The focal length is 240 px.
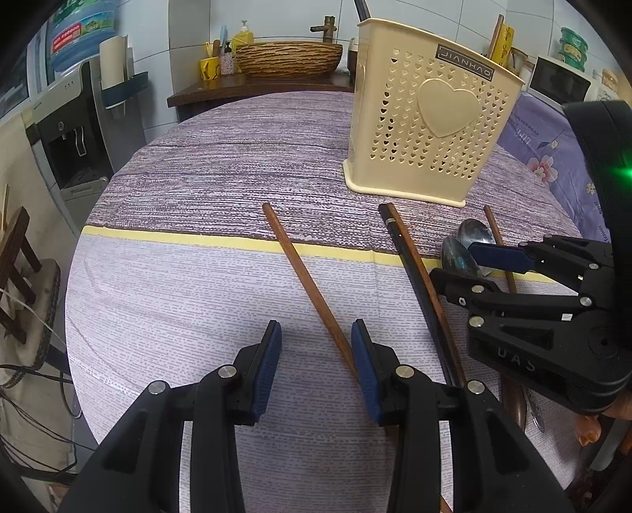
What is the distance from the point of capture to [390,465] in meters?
0.09

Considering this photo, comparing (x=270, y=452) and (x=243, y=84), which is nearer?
(x=270, y=452)

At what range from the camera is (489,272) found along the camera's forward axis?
0.16 metres

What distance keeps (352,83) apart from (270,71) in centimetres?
26.8

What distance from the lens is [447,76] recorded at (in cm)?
11.8

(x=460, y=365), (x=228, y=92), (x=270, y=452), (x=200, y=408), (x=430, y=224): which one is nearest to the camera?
(x=200, y=408)

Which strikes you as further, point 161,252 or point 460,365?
point 161,252

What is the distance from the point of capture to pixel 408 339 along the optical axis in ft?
0.43

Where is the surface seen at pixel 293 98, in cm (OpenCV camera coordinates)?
(-5.0, -35.4, 42.4)

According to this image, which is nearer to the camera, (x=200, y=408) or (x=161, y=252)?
(x=200, y=408)

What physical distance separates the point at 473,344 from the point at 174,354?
0.496 ft

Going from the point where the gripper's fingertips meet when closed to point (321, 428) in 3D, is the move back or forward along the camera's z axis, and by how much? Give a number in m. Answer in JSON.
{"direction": "back", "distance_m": 0.031}

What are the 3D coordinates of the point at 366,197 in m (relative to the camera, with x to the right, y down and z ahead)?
(0.045, -0.061, 0.211)

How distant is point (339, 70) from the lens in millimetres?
824

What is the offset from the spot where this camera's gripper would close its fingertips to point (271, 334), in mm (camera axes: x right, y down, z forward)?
(-20, -3, -24)

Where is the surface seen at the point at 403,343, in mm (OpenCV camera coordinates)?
(51, 46, 130)

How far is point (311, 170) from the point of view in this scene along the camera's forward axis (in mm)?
232

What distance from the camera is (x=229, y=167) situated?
0.752 ft

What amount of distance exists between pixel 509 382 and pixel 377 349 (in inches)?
4.46

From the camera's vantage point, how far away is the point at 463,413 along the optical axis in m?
0.06

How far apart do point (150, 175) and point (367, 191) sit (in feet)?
0.79

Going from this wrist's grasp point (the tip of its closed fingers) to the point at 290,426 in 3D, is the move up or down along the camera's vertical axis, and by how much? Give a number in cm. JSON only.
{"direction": "down", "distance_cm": 4.4}

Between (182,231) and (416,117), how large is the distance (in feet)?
0.68

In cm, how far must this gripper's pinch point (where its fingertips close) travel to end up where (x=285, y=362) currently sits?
2.5

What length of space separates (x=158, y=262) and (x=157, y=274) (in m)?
0.01

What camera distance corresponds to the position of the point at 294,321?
0.442 feet

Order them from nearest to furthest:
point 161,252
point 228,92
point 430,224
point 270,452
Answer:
point 270,452
point 161,252
point 430,224
point 228,92
